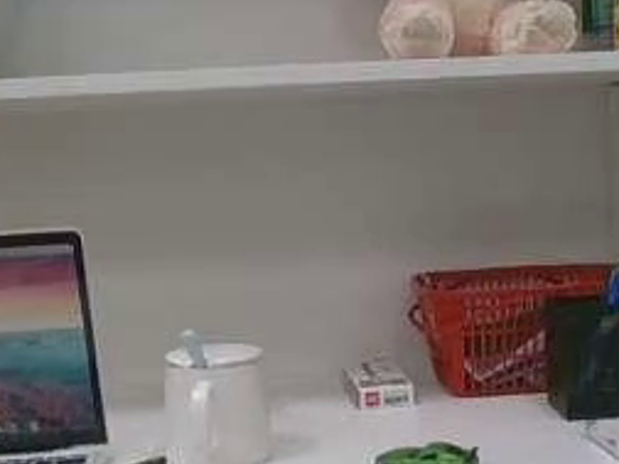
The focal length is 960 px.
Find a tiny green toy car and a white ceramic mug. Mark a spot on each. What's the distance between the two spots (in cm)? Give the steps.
Tiny green toy car: pixel (428, 462), depth ~ 76.4 cm
White ceramic mug: pixel (217, 411), depth ~ 80.1 cm
Offset across the image ~ 17.6 cm
Depth offset = 80.1 - 76.4 = 3.7 cm
Total distance = sqrt(offset across the image**2 + depth offset**2) = sqrt(17.6**2 + 3.7**2) = 18.0 cm
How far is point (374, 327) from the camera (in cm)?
117.3
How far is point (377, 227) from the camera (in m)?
1.161
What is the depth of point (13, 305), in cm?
81.2
